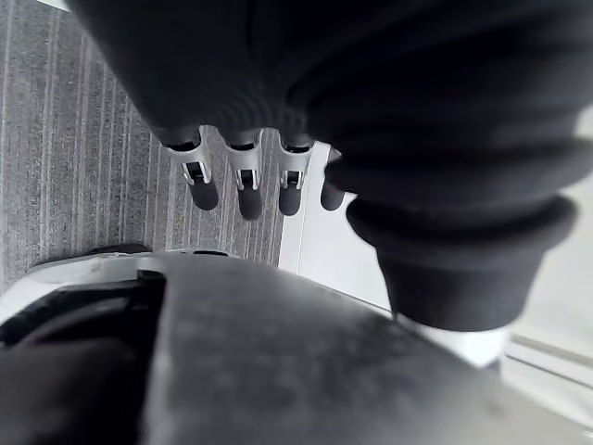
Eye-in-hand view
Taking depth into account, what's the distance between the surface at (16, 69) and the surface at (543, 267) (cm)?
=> 71.0
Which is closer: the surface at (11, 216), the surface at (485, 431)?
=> surface at (485, 431)
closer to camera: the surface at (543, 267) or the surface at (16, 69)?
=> surface at (543, 267)
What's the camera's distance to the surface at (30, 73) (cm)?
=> 38.9
